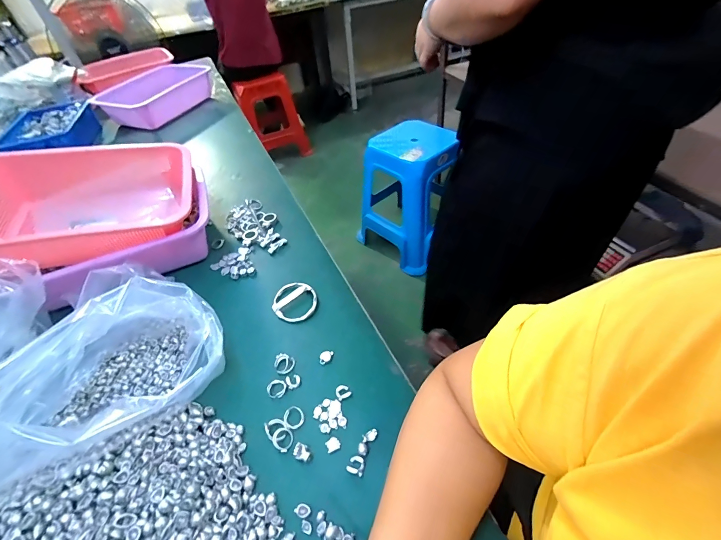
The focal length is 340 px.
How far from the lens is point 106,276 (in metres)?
0.435

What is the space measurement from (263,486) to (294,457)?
0.119 feet

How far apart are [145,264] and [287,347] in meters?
0.260

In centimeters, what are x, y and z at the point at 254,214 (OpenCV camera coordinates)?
(-19.4, -10.0, 62.0)

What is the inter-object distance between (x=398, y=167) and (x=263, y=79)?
131.9 centimetres

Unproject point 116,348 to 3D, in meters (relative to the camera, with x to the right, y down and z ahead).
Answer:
(-0.315, 0.101, 0.439)

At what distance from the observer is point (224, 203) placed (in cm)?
68.3

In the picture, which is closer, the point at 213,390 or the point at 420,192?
the point at 213,390

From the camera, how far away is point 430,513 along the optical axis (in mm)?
249

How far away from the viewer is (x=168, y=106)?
97.3cm

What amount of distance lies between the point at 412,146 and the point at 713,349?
1.233 metres

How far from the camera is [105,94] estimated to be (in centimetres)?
99.8

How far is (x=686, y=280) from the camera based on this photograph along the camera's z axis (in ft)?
0.470

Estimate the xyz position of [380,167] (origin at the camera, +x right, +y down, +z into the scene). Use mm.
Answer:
(75, -384, 1285)

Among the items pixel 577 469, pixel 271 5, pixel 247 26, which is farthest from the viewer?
pixel 271 5

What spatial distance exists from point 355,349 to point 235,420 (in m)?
0.153

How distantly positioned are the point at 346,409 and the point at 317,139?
7.806 ft

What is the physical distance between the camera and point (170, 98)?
38.14 inches

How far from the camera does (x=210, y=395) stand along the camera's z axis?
398 mm

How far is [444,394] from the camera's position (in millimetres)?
293

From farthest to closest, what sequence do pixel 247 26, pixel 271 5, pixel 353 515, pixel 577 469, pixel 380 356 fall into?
pixel 271 5 > pixel 247 26 > pixel 380 356 > pixel 353 515 > pixel 577 469

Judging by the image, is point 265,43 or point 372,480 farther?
point 265,43

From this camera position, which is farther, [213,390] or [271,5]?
[271,5]
